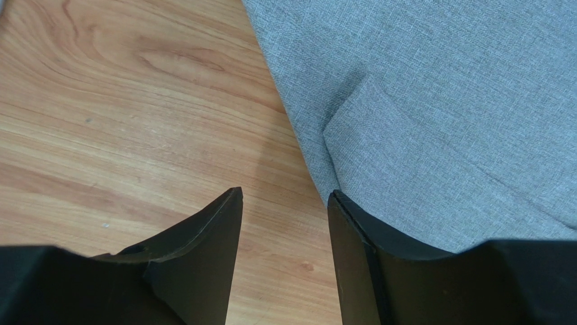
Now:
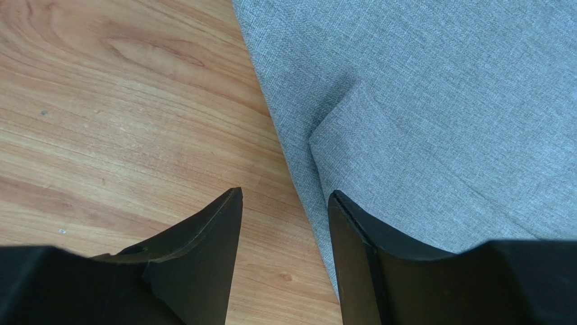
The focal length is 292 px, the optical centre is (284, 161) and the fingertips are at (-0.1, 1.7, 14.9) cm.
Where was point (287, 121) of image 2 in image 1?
[301, 116]
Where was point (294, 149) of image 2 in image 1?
[309, 143]
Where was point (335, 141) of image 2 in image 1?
[348, 133]
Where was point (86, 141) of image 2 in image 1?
[124, 143]
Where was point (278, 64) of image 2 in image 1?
[290, 64]
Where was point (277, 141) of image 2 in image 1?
[294, 136]
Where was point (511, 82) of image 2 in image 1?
[525, 67]
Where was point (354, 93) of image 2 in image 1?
[363, 86]
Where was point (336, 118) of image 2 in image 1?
[347, 111]
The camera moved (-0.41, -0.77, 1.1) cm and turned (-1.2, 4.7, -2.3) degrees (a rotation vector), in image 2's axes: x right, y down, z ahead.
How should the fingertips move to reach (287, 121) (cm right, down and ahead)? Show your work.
Same point in image 1: (301, 116)
Lens distortion: small
Without the rotation = (301, 116) rotated by (1.2, -4.7, 2.3) degrees = (279, 110)
Disparity in y = 110 - 121 = -11 px
Pixels from centre = 110 - 161 = -51 px
Depth = (focal length · move down - pixels from centre · move ahead) / disparity = (292 · (-0.77) - (-51) · 1.1) / (-11) = (-224.84 - (-56.1)) / (-11) = -168.74 / (-11) = 15.3 cm
Right of the camera = (x - centre x) · depth / focal length = (287 - 284) · 15.3 / 292 = 0.2 cm
Down from the camera = (y - centre y) · depth / focal length = (121 - 161) · 15.3 / 292 = -2.1 cm
From the fingertips = (right, down, depth) - fingertips = (0.2, -2.1, 15.3) - (-0.1, 1.7, 14.9) = (0.3, -3.8, 0.4) cm
Would the fingertips close on that exact spot? no
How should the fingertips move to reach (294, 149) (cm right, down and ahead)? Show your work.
Same point in image 1: (309, 143)
Lens distortion: small
Without the rotation = (309, 143) rotated by (1.2, -4.7, 2.3) degrees = (286, 137)
Disparity in y = 137 - 149 = -12 px
Pixels from centre = 137 - 161 = -24 px
Depth = (focal length · move down - pixels from centre · move ahead) / disparity = (292 · (-0.77) - (-24) · 1.1) / (-12) = (-224.84 - (-26.4)) / (-12) = -198.44 / (-12) = 16.5 cm
Right of the camera = (x - centre x) · depth / focal length = (294 - 284) · 16.5 / 292 = 0.6 cm
Down from the camera = (y - centre y) · depth / focal length = (149 - 161) · 16.5 / 292 = -0.7 cm
From the fingertips = (right, down, depth) - fingertips = (0.6, -0.7, 16.5) - (-0.1, 1.7, 14.9) = (0.7, -2.4, 1.6) cm
Would the fingertips close on that exact spot? no
